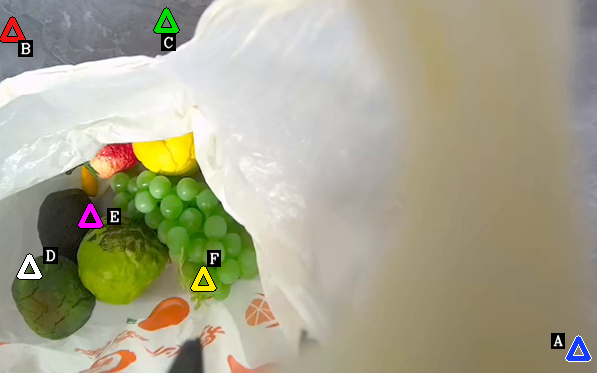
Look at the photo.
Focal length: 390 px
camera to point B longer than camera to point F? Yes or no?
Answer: yes
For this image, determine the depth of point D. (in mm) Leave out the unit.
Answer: 293
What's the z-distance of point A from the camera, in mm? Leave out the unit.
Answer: 313
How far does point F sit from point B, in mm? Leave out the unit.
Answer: 435
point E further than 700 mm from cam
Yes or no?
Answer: no
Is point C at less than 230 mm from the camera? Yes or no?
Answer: no
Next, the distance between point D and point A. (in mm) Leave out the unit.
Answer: 411
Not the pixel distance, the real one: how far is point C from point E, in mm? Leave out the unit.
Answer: 217
